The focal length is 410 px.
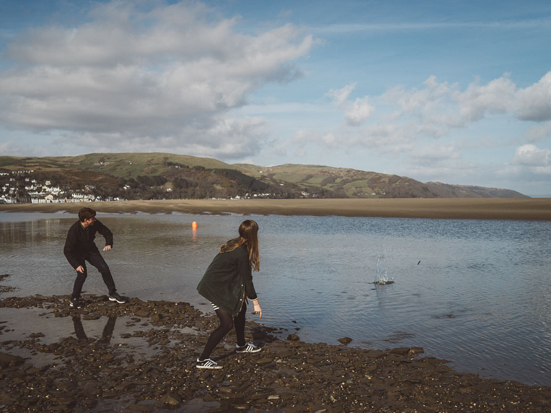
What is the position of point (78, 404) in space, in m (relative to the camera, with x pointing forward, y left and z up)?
(5.33, 2.60, -2.61)

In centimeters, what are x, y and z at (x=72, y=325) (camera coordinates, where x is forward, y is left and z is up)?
(877, 441, -258)

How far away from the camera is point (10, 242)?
24761 mm

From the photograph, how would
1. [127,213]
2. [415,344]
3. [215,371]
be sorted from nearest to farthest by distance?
[215,371] → [415,344] → [127,213]

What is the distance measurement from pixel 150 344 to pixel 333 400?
148 inches

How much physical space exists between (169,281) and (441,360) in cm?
903

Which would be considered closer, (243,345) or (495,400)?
(495,400)

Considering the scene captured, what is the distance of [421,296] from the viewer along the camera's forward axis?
38.2 feet

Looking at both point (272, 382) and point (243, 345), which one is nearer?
point (272, 382)

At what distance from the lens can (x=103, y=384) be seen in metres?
5.95

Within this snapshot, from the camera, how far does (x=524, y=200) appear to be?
201 ft

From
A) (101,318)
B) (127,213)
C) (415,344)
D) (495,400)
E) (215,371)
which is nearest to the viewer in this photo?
(495,400)

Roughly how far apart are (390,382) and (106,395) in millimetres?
4024

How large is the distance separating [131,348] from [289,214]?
4824 cm

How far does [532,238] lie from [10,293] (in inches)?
1093

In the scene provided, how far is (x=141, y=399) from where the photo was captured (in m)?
5.51

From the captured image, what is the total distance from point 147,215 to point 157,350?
2022 inches

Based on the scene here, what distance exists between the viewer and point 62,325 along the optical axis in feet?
28.7

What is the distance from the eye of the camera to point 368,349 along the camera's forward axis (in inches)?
295

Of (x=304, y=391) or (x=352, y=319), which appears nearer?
(x=304, y=391)

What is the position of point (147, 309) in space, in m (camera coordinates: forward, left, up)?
(9.80, 3.09, -2.49)

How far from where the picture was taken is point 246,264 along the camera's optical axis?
6.74 m

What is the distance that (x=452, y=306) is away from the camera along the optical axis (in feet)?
34.6
